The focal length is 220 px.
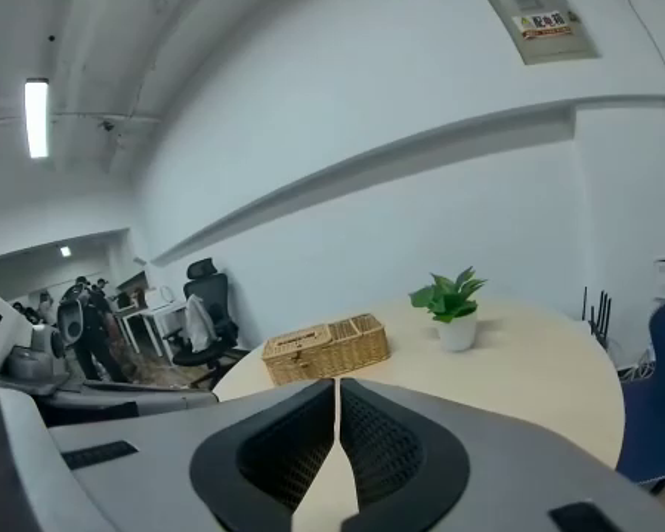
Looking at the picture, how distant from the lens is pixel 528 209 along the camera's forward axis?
89.6 cm

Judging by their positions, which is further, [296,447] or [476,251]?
[476,251]

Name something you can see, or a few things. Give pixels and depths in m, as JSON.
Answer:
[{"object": "basket", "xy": [327, 349], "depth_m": 0.511}]

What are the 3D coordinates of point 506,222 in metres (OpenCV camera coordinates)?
(0.903, -0.230, 0.968)

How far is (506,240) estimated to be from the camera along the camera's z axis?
0.984 meters

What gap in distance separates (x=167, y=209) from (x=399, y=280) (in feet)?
9.453

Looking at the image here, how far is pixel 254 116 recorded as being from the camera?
1463mm

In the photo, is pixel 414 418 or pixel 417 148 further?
pixel 417 148

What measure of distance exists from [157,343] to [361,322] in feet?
12.298

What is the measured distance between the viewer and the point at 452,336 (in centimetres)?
46.0

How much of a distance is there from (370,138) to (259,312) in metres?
1.774

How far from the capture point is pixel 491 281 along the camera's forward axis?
3.477 ft

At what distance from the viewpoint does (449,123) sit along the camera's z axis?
35.05 inches

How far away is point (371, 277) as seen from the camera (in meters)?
1.419

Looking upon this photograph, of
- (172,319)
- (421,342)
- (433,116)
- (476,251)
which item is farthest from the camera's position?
(172,319)

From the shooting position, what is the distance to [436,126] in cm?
92.3

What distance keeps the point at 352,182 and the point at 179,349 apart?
2.150m

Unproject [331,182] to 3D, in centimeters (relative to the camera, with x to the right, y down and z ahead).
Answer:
(-0.8, -55.5, 142.7)
